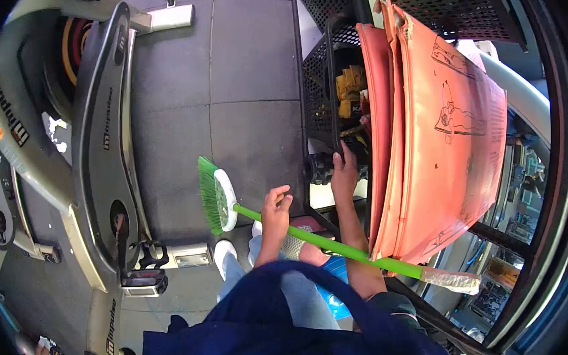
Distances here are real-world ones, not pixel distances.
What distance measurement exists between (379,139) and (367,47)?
0.15 meters

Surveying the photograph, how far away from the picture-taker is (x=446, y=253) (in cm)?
109.0

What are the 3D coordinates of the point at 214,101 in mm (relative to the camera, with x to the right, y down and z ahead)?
(-265, -288, 722)

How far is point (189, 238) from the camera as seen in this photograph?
2.560ft

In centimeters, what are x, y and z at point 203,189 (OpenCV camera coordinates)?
(-31.1, 4.8, 75.7)

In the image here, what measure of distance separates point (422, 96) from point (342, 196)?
27.9 cm

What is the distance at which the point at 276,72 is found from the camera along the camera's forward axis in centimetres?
76.5

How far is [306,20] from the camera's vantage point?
66.9cm

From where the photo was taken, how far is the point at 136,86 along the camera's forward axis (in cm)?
61.3

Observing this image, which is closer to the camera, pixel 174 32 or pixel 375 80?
pixel 375 80

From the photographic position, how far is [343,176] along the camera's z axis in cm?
45.3

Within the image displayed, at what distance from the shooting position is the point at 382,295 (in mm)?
304

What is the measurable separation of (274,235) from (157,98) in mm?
684

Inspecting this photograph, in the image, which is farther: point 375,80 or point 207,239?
point 207,239

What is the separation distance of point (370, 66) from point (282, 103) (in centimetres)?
56.9

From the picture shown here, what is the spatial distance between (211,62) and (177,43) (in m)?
0.18

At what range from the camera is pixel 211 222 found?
78.1 cm

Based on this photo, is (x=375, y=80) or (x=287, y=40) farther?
(x=287, y=40)

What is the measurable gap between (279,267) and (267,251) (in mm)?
95

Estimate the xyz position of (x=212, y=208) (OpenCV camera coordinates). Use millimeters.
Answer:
(-283, 123, 787)

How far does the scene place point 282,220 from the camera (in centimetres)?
41.0
